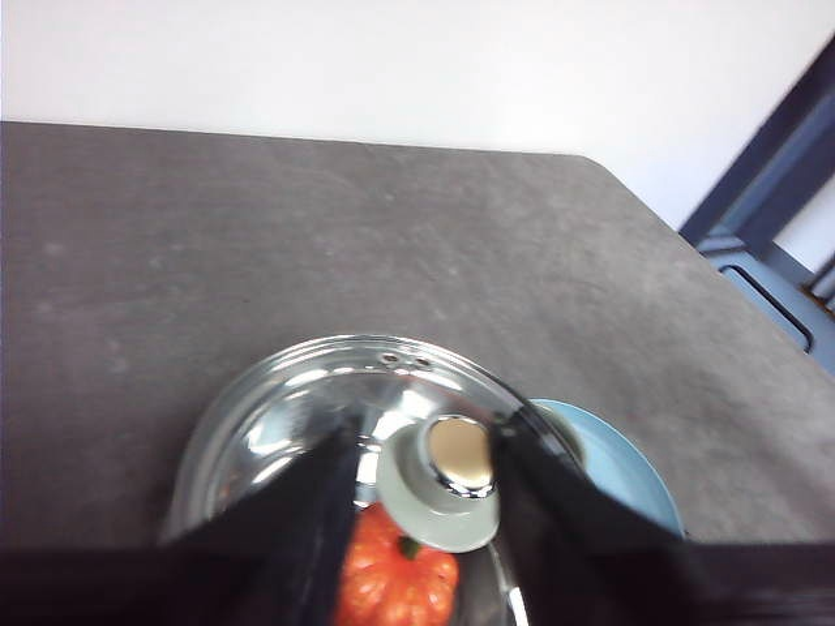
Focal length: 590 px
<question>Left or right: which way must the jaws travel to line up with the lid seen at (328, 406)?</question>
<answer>The lid seen at (328, 406)? left.</answer>
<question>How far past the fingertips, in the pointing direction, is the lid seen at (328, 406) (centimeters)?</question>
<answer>22.8cm or so.</answer>
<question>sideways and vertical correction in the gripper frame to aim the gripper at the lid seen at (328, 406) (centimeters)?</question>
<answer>Go 6.5cm to the left and 12.1cm down.</answer>
